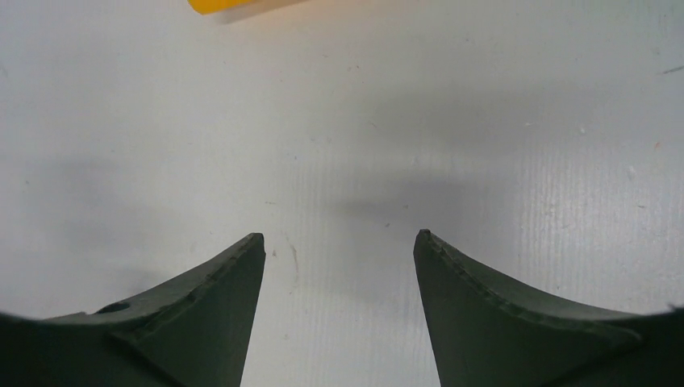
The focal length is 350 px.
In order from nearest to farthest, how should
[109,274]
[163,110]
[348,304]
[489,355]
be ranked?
[489,355], [348,304], [163,110], [109,274]

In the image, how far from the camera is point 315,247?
24.0cm

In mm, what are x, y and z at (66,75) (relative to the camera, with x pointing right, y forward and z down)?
(-263, 329, -116)

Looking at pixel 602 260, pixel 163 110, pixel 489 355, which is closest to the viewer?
pixel 489 355

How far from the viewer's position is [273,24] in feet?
0.80

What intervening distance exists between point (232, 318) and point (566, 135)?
0.601 ft

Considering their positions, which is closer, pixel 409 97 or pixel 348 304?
pixel 409 97

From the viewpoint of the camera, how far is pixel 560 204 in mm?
185

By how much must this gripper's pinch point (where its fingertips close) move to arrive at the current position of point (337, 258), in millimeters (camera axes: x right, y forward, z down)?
(-2, 86, 24)

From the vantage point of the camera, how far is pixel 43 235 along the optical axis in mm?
354

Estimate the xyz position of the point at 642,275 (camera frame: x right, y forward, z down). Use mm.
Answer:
(151, 173, 39)

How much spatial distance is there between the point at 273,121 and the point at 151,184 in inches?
5.13

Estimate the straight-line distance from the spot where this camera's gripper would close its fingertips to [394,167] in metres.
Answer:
0.08

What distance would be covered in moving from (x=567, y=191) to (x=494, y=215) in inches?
1.50

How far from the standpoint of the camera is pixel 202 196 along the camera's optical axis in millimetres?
275

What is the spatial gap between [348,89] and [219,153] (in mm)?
112

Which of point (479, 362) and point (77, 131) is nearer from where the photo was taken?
point (479, 362)

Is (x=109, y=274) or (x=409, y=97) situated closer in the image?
(x=409, y=97)

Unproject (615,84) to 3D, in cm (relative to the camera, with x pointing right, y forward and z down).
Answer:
(13.7, 17.3, -5.6)

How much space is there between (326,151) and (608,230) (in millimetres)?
165

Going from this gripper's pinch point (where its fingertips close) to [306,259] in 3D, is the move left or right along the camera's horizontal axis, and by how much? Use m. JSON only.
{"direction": "left", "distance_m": 0.024}

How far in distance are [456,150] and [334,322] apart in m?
0.14

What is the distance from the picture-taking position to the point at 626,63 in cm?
17.1

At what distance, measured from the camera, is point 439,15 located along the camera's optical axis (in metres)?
0.20

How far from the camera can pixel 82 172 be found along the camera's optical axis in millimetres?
327

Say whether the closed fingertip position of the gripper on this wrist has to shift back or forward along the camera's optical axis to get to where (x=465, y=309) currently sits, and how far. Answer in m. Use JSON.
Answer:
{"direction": "back", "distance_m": 0.059}

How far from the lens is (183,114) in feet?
0.91
